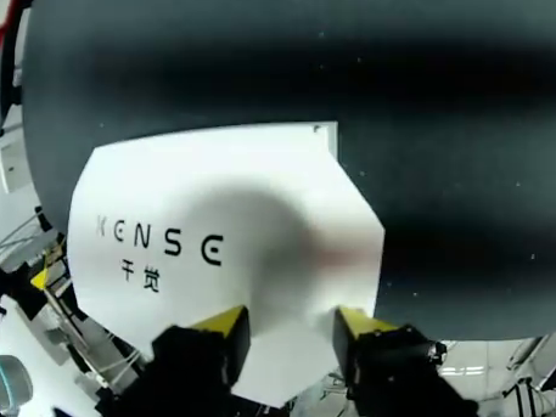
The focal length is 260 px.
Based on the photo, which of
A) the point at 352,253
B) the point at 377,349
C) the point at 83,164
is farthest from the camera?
the point at 83,164

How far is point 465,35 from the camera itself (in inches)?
3.62

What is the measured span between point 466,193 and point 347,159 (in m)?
0.081

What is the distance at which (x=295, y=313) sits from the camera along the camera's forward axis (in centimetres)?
11.8

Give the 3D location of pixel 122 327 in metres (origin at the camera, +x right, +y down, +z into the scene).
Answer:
(-0.119, 0.089, 0.152)

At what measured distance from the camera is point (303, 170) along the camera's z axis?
121 mm

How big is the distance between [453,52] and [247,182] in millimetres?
142

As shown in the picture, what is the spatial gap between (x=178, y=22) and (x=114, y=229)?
0.547ft

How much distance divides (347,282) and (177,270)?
0.094m

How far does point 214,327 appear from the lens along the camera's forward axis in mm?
87

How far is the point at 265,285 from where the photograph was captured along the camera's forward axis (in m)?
0.122

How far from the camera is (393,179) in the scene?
5.68 inches

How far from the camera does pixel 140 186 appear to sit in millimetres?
153

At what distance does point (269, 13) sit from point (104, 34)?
7.95 inches

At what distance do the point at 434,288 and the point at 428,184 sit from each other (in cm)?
8.3

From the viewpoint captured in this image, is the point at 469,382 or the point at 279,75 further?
the point at 469,382

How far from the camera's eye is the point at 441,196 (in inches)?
5.34

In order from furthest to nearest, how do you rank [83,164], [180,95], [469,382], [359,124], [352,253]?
[469,382] > [83,164] > [180,95] > [359,124] > [352,253]

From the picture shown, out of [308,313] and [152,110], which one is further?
[152,110]

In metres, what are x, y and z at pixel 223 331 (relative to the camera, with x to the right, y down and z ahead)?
(-0.020, 0.044, 0.083)

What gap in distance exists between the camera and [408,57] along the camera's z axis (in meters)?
0.113

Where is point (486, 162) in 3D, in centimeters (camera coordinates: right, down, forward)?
(12.7, -2.9, 11.6)

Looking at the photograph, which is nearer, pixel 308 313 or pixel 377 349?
pixel 377 349
